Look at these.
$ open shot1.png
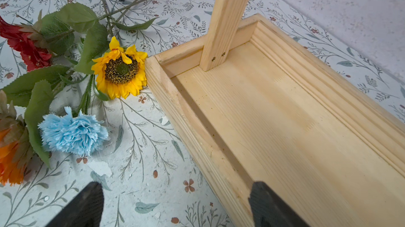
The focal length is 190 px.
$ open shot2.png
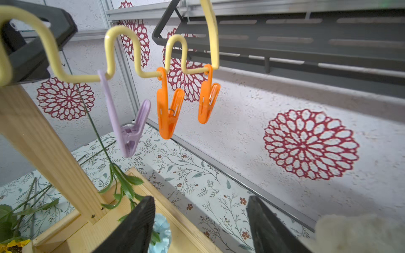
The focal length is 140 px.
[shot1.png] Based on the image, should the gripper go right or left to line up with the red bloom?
left

